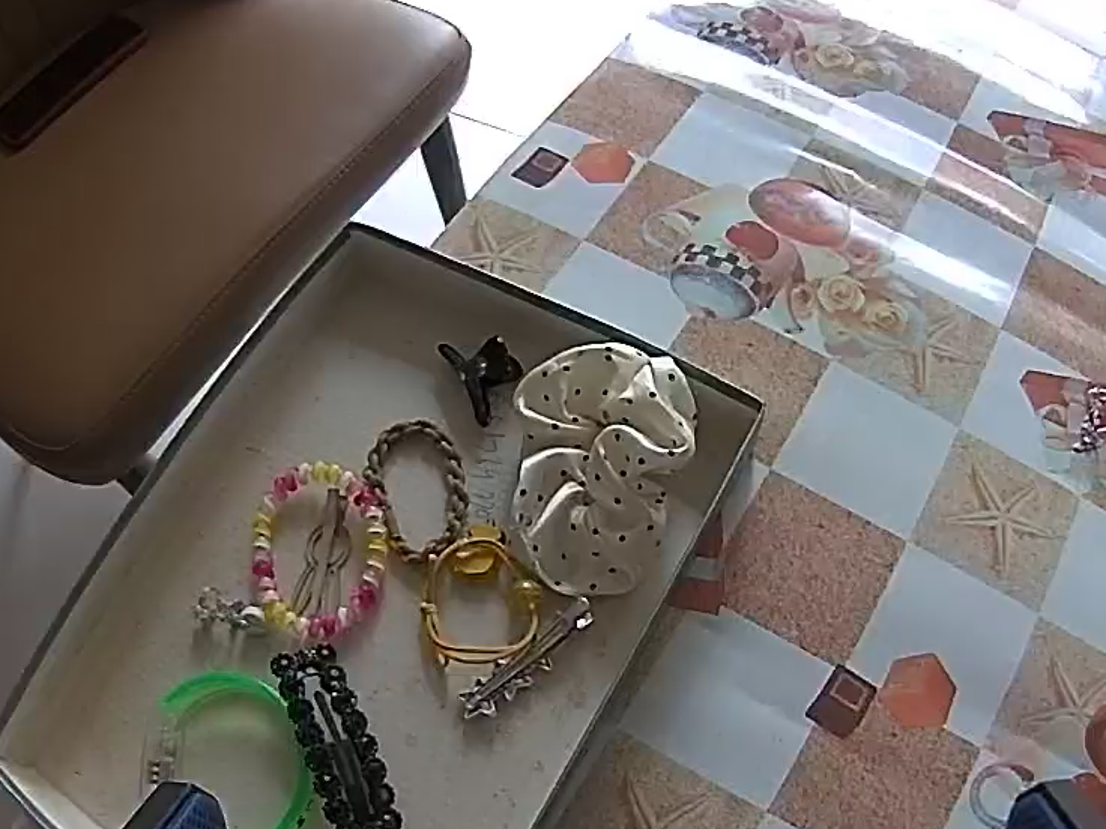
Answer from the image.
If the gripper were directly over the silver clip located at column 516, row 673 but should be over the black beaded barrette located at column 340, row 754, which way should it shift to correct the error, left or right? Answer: left
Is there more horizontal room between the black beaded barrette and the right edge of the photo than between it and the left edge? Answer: yes
